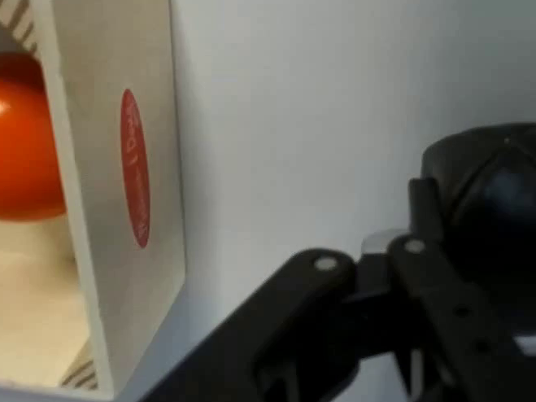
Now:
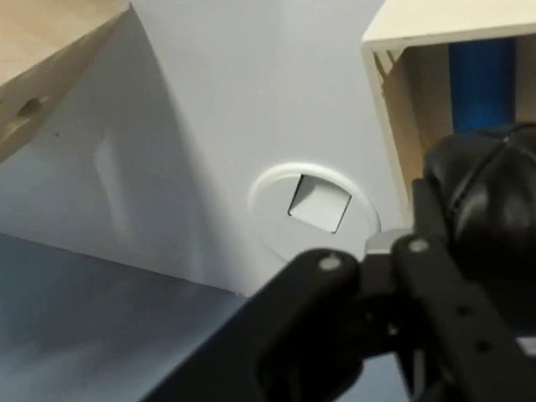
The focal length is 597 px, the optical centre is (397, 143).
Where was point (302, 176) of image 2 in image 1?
out of view
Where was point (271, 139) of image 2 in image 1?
out of view
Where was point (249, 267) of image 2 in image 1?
out of view
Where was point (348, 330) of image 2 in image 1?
on the gripper
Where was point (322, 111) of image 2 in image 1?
out of view
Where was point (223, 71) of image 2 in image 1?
out of view
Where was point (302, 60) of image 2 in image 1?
out of view
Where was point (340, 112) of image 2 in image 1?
out of view
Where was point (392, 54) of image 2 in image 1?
out of view
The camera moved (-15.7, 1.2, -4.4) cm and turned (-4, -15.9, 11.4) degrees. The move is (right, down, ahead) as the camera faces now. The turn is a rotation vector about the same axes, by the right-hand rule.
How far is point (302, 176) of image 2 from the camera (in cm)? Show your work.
In image 1: out of view, so can't triangulate
Estimated depth ≈ 35.2 cm
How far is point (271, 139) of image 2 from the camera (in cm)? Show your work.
In image 1: out of view, so can't triangulate
Estimated depth ≈ 33.9 cm
